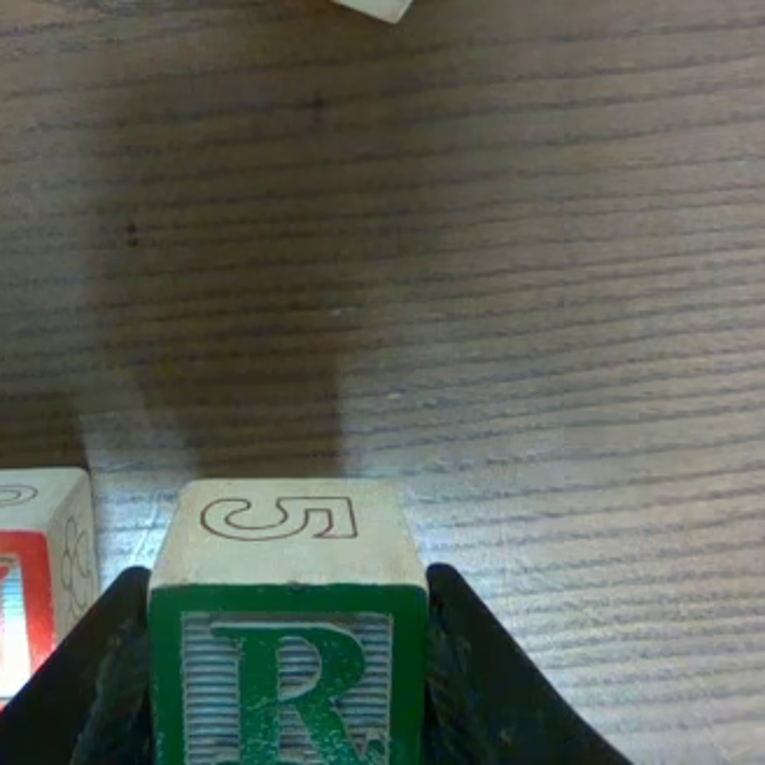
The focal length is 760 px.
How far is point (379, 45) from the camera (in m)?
0.127
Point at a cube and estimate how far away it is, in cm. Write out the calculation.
Pixel: (290, 579)
Opposite edges: (150, 622), (425, 622)
Apparent span = 425 - 150 = 275 px
Physical span ~ 2.8 cm
Depth = focal length * physical span / apparent span = 760 * 2.8 / 275 = 7.7 cm
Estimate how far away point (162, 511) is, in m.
0.135
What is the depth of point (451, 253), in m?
0.132
